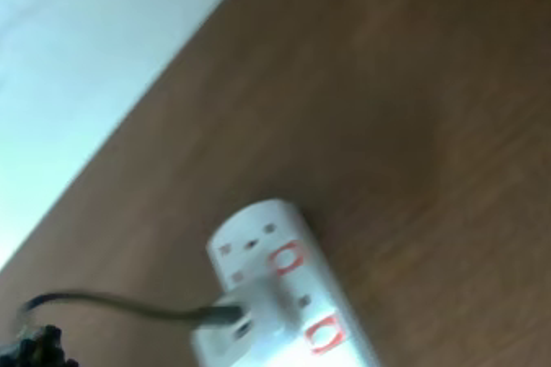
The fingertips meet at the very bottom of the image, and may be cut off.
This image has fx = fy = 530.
Q1. Looking down the gripper's axis, how far ahead of the tips is the plug?
A1. Looks like 0.169m.

Q2. Need the left-right offset of the plug wrt the fingertips.
A2. It comes to 0.053m to the left.

